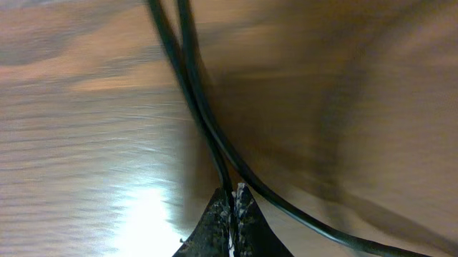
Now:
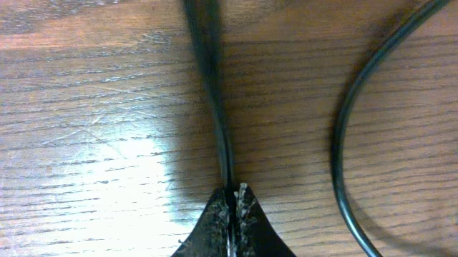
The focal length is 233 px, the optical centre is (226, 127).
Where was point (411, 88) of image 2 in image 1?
[443, 108]
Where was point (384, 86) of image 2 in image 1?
[418, 107]
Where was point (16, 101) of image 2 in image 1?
[104, 131]
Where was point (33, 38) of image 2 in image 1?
[122, 80]
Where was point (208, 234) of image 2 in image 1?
on the gripper
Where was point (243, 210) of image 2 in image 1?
on the gripper
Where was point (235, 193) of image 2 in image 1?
on the gripper
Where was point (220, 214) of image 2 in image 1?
on the gripper
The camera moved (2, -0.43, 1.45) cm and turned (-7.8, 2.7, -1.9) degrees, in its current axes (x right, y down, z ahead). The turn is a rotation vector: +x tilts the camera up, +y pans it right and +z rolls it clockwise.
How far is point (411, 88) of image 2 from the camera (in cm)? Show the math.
Same point in image 1: (443, 108)
Lens distortion: small
Corrected for the turn = (443, 108) rotated by (7.8, -2.7, 1.9) degrees = (428, 84)
Parallax in x = 428 - 411 = 17 px
Pixels from centre = 428 - 226 = 202 px
Depth = (focal length * move right - pixels from centre * move ahead) / parallax = (233 * 2 - 202 * 1.45) / 17 = (466 - 292.9) / 17 = 173.1 / 17 = 10.2 cm
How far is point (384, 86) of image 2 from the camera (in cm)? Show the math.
Same point in image 1: (418, 107)
Lens distortion: small
Corrected for the turn = (418, 107) rotated by (7.8, -2.7, 1.9) degrees = (405, 82)
Parallax in x = 405 - 384 = 21 px
Pixels from centre = 405 - 226 = 179 px
Depth = (focal length * move right - pixels from centre * move ahead) / parallax = (233 * 2 - 179 * 1.45) / 21 = (466 - 259.55) / 21 = 206.45 / 21 = 9.8 cm
